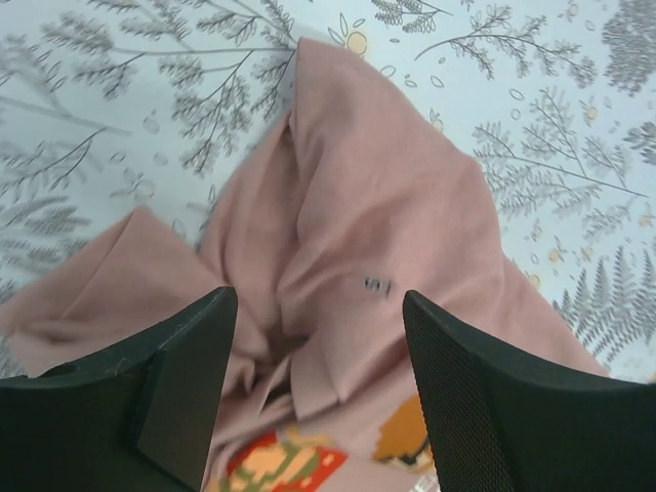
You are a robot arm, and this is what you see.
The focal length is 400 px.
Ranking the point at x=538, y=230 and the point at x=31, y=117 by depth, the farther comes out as the point at x=538, y=230.
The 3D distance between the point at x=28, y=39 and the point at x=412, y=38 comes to 17 cm.
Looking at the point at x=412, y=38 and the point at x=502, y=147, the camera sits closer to the point at x=412, y=38.
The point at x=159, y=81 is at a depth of 18 cm.
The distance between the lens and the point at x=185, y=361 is 10 cm.
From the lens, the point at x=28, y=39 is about 16 cm away.
